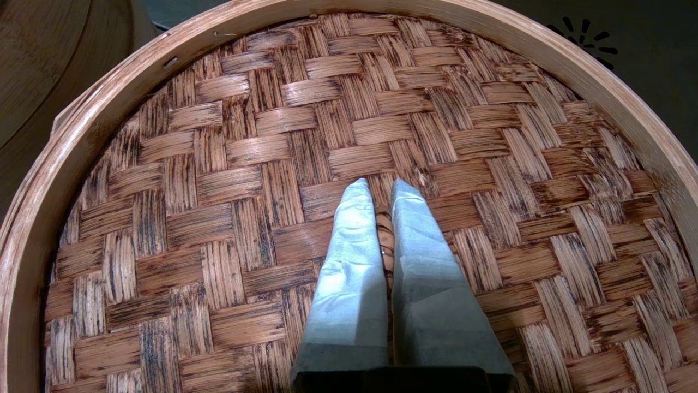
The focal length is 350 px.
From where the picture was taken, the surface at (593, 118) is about 6 inches away.
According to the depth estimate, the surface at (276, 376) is 5 inches from the camera.
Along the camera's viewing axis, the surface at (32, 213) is 5 inches out.
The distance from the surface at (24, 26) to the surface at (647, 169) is 11 inches.
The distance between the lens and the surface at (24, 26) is 6 inches.
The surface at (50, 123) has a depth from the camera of 6 inches.
